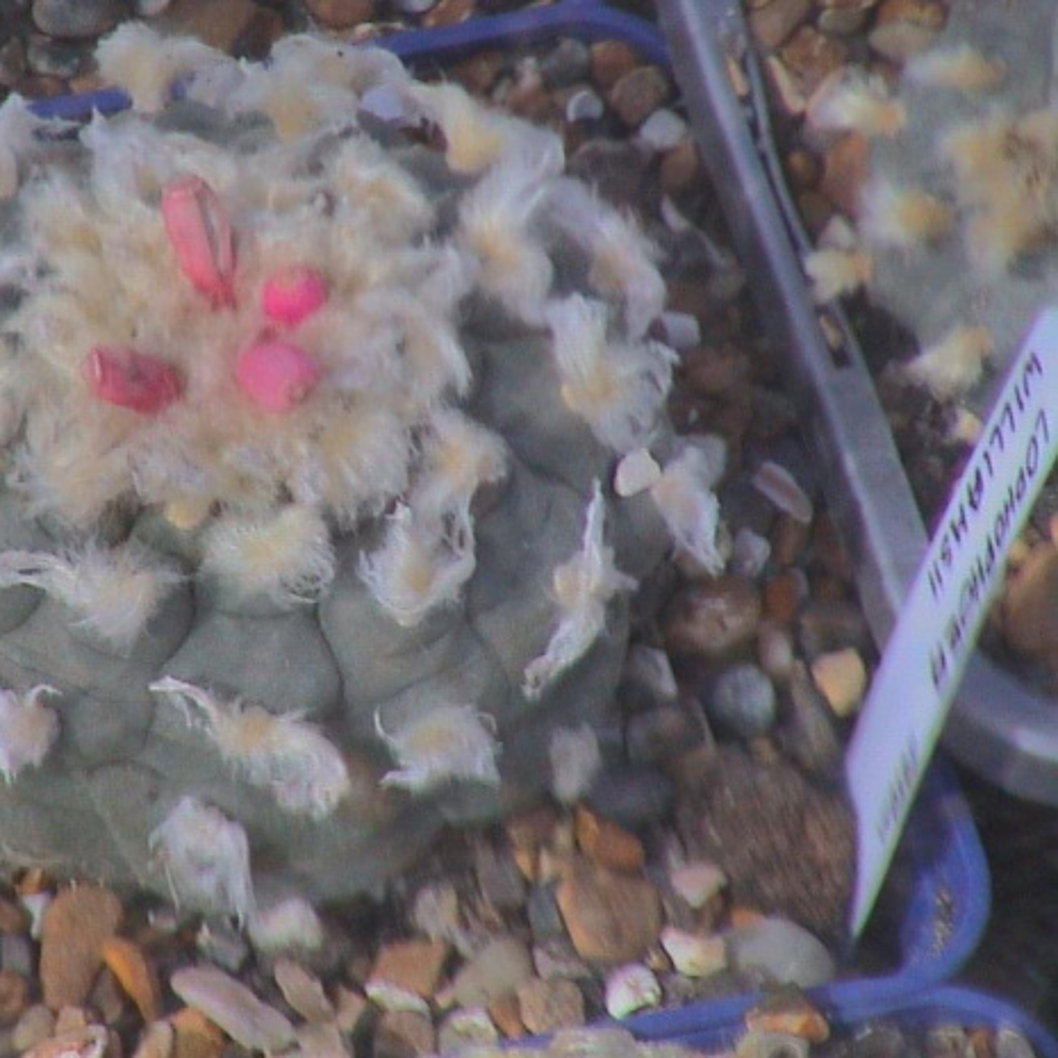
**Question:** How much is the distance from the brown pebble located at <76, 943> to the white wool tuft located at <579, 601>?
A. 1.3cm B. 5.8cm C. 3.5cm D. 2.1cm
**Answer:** B

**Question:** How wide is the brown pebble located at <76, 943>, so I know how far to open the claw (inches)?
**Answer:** 0.2in

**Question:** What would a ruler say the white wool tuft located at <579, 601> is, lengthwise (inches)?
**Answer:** 0.7in

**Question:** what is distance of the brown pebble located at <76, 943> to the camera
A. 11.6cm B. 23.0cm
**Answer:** B

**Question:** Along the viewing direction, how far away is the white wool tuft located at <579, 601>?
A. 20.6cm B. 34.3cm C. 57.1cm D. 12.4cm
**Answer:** A

